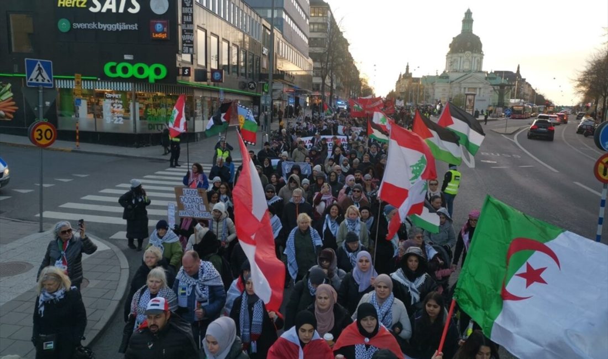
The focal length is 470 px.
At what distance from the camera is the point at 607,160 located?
25.0ft

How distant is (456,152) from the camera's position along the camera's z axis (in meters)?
8.97

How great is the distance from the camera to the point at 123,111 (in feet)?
90.8

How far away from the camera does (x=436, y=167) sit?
78.5 feet

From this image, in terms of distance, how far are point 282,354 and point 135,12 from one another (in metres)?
27.2

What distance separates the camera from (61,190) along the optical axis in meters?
15.1

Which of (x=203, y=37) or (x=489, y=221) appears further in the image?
(x=203, y=37)

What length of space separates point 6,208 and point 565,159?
2844cm

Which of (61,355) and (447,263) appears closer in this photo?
(61,355)

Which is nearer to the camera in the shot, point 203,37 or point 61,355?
point 61,355

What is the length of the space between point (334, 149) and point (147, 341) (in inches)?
460

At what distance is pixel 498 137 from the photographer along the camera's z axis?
41812 millimetres

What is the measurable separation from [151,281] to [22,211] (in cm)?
987

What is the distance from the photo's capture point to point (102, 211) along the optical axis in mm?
12883

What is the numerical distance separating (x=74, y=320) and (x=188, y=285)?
1.18 metres

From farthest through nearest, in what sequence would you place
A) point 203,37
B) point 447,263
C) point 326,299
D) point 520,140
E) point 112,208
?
point 520,140 > point 203,37 > point 112,208 > point 447,263 > point 326,299

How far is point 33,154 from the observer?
863 inches

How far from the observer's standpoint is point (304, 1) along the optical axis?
77.6 metres

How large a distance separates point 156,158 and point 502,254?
21264 mm

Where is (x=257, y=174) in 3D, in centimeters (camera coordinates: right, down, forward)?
(-48, -5, 490)

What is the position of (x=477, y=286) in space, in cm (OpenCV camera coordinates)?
(136, 85, 373)

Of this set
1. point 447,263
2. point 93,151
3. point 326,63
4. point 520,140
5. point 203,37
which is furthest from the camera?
point 326,63

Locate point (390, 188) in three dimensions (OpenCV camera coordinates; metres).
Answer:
(1.20, 0.12, 6.56)
